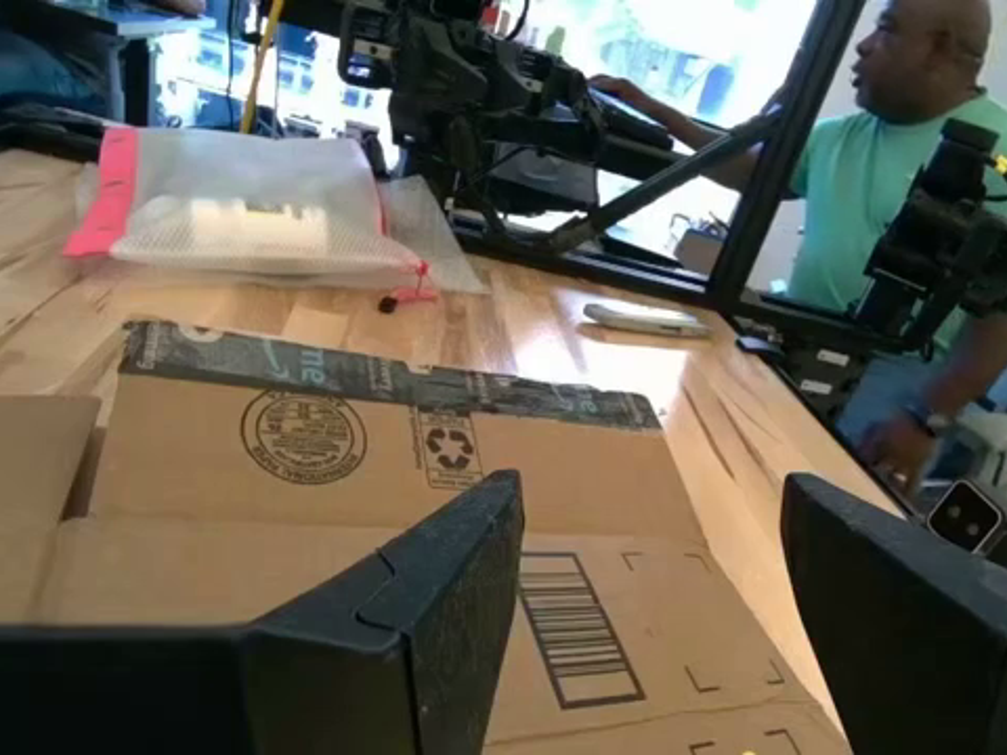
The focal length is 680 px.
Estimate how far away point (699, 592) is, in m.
0.322
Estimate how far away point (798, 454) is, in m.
0.532
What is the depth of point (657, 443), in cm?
39.9
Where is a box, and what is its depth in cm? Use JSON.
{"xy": [647, 674], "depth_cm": 26.3}
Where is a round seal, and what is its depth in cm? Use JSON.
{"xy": [303, 433], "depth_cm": 29.4}
